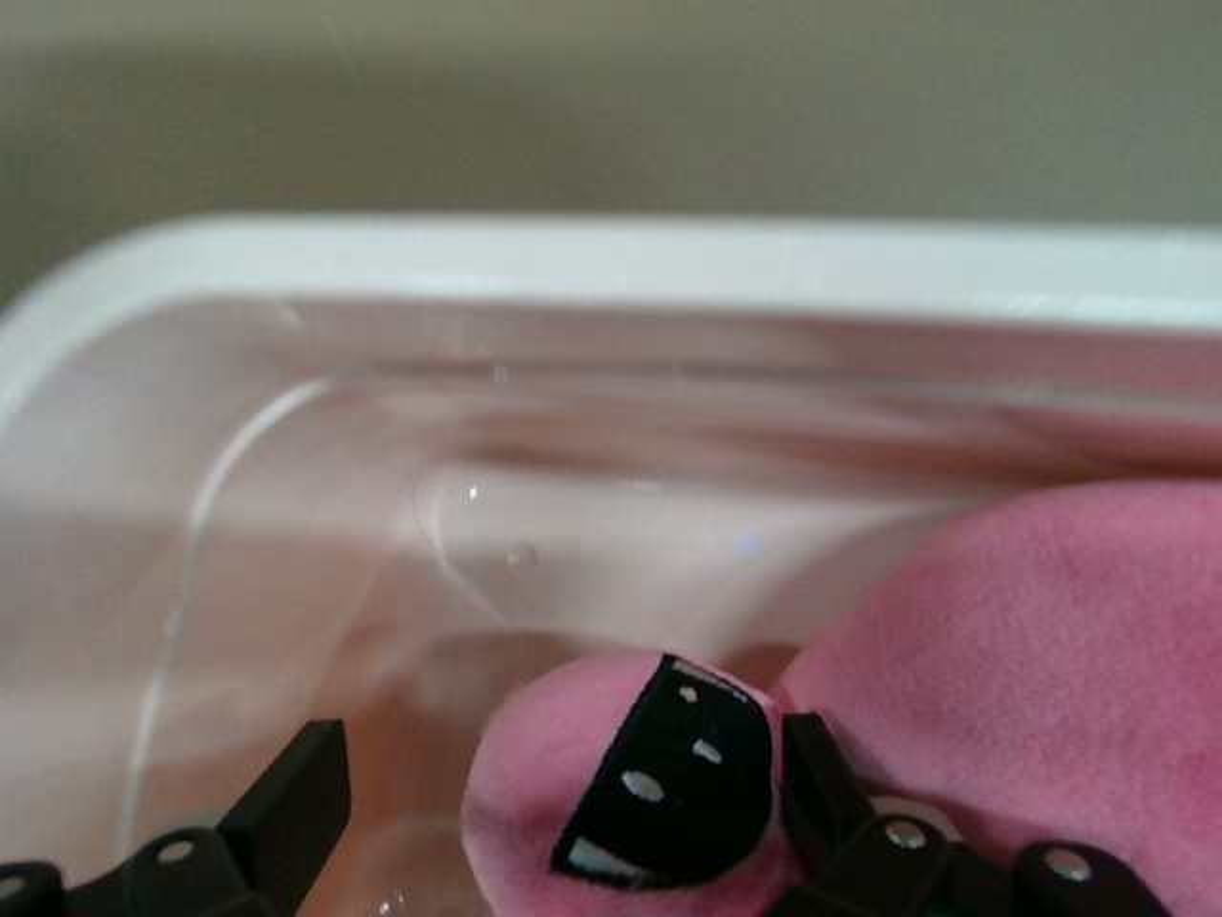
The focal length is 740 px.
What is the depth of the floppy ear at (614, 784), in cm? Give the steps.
True span ≈ 6.2 cm
Endpoints: (468, 784), (778, 784)
Span in pixels = 778 − 468 = 310 px
Depth = focal length × true span / span in pixels = 740 × 6.2 / 310 = 14.8 cm
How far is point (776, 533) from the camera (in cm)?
22.7
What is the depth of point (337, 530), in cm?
20.3
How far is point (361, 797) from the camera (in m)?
0.233
